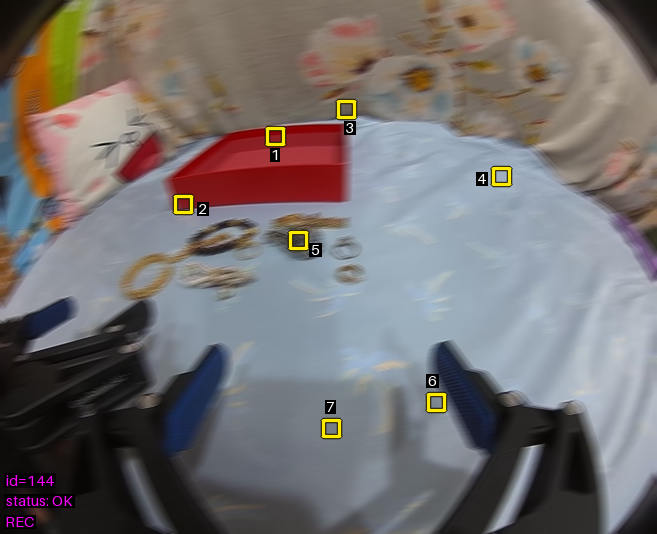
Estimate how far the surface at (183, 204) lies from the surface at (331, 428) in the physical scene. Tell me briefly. The distance is about 32.7 centimeters.
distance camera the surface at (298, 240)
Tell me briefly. I'd say 22.1 centimeters.
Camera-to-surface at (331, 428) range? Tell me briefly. Estimated at 11.8 centimeters.
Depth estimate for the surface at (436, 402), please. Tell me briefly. That's 12.4 centimeters.
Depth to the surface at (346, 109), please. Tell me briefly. Estimated at 50.9 centimeters.
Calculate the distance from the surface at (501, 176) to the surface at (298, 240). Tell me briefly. About 38.7 centimeters, straight-line.
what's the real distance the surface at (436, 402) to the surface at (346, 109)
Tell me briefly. Looks like 60.4 centimeters.
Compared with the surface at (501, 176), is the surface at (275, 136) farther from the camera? Yes
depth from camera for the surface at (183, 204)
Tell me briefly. That's 30.1 centimeters.
